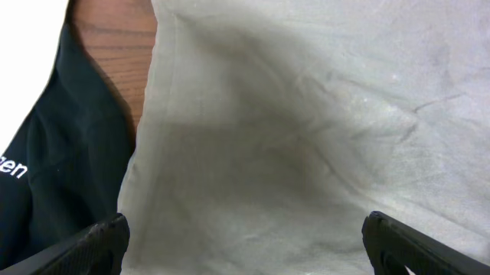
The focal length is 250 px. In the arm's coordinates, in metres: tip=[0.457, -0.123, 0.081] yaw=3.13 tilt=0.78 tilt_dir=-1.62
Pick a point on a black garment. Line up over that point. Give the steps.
Black garment: at (72, 146)
Where the gripper would land: (241, 223)
Gap right in the picture ≈ -0.123 m
Gap up in the picture ≈ 0.052 m
Picture right, in the arm's axes = (cos(yaw), sin(yaw)) = (cos(3.13), sin(3.13)) = (-1.000, 0.012)
Picture up, in the arm's axes = (-sin(yaw), cos(yaw)) = (-0.012, -1.000)
Move = gap right × picture right + gap up × picture up = -0.123 × (-1.000, 0.012) + 0.052 × (-0.012, -1.000) = (0.122, -0.053) m
Goal = tip + move = (0.457, -0.123) + (0.122, -0.053) = (0.579, -0.176) m
Length of the move = √(0.122² + (-0.053)²) = 0.133 m
Lined up already (within 0.02 m)? 0.133 ≥ 0.02, so no
